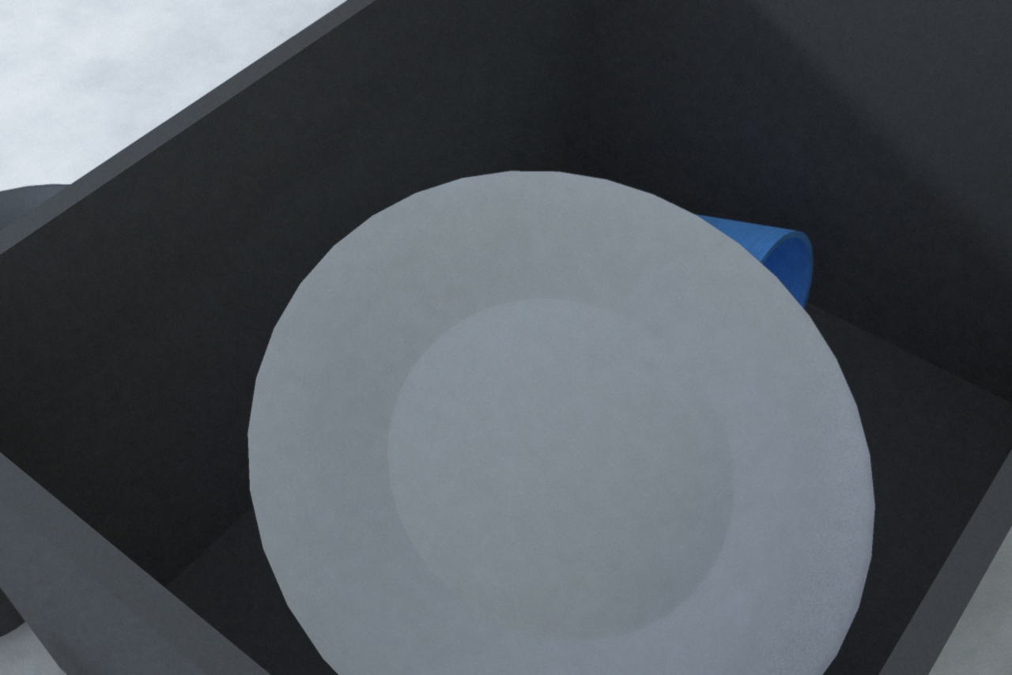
[request] How distant is the point at (492, 491) from the plate at (557, 445)? Measure in mm. No need to be exact.
[reply] About 34 mm apart.
[request] From this vantage point, how far off is the plate at (557, 445)? Measure in mm. No need to be exact.
[reply] Somewhere near 451 mm.
[request] Which is farther from the spot the photo was taken from, the point at (492, 491) or the point at (934, 549)?
[reply] The point at (934, 549) is further away.
